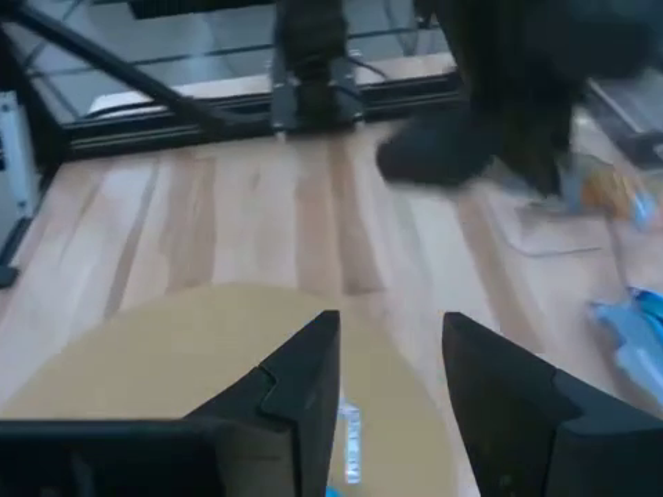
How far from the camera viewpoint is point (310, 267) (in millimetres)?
462

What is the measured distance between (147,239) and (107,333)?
0.404ft

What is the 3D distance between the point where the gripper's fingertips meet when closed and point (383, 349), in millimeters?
290

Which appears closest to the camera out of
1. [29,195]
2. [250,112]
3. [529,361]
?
[529,361]

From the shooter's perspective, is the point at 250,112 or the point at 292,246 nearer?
the point at 292,246

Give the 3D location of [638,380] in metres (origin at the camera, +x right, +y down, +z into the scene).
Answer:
(0.227, 0.098, 0.319)

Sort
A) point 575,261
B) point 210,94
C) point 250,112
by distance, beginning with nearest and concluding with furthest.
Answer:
point 575,261 → point 250,112 → point 210,94

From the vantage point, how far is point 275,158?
1.948 ft

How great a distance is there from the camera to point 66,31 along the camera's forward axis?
521 mm

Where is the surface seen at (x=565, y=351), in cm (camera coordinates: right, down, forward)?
(19.8, 8.7, 37.0)

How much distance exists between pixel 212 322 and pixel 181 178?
0.24 meters

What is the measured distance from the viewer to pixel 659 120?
52.6cm

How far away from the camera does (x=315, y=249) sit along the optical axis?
0.48 m

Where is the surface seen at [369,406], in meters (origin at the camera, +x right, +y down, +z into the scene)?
(0.030, 0.126, 0.355)

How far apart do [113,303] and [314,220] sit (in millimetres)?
222

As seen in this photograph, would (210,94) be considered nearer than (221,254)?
No

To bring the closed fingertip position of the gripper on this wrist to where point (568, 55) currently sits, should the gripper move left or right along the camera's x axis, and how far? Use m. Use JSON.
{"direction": "right", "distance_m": 0.092}

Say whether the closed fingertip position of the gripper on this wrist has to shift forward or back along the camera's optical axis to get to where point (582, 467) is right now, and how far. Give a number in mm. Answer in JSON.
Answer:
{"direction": "back", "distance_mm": 57}

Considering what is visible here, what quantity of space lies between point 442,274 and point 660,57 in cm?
28.8

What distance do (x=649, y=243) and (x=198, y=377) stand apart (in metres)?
0.45

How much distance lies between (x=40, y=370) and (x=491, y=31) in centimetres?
44.5

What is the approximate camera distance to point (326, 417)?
8.2 cm

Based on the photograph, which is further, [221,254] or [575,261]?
[221,254]

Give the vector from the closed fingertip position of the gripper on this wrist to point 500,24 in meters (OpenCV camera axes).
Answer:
(0.063, -0.123, 0.096)

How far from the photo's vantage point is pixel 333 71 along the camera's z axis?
60.7 cm

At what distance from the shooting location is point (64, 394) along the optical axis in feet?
1.28

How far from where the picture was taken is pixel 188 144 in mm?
631
